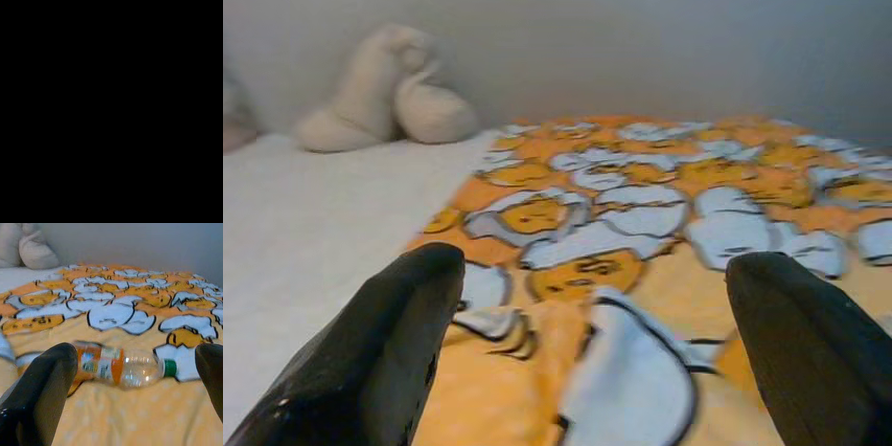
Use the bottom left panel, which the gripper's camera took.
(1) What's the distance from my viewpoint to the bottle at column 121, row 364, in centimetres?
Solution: Roughly 28.3 cm
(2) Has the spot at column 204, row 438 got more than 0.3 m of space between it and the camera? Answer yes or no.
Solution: No
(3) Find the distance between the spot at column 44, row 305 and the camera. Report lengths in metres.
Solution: Roughly 0.588 m
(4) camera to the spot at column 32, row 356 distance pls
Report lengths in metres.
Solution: Roughly 0.339 m
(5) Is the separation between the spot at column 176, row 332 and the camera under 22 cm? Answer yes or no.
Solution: No
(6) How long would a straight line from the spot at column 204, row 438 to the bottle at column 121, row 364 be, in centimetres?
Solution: Roughly 13.7 cm
